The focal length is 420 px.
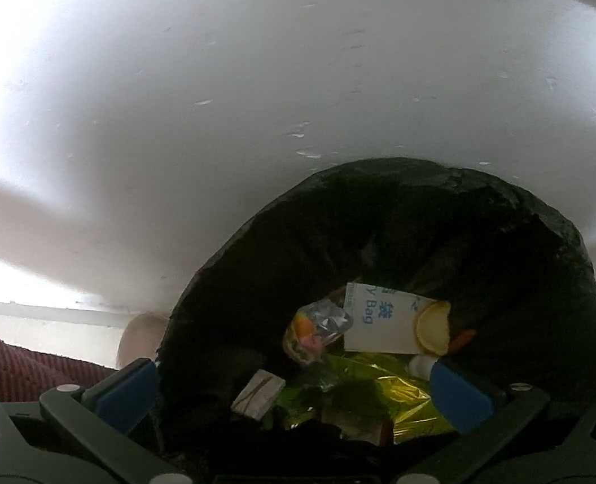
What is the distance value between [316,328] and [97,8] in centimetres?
35.8

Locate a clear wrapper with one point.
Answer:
(323, 322)

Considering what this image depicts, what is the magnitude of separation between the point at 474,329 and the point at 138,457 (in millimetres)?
402

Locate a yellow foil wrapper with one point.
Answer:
(390, 401)

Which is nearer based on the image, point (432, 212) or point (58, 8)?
point (58, 8)

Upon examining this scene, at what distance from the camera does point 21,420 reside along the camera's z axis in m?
0.073

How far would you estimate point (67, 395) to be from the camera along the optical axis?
3.37 inches

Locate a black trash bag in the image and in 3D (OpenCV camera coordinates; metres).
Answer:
[413,221], at (0.096, -0.018, 0.346)

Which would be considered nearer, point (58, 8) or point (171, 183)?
point (58, 8)

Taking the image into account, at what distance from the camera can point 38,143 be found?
11.51 inches

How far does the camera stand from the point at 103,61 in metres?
0.226

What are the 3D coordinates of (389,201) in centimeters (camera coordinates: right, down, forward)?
(7.2, -3.2, 32.6)

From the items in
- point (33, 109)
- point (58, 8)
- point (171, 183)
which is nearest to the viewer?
point (58, 8)

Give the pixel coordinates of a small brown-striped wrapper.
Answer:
(258,393)

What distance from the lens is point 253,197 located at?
1.190 feet

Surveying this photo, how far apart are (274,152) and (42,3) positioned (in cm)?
19.4

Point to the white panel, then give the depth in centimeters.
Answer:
(244, 102), 26.4 centimeters

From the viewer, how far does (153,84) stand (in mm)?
247

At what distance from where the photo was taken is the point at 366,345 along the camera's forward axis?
455mm

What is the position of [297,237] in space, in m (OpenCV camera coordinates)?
(-0.001, -0.004, 0.352)

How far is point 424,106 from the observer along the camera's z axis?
10.17 inches

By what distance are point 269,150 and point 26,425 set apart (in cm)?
26.1

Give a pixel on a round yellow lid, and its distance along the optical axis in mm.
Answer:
[433, 331], 455 mm
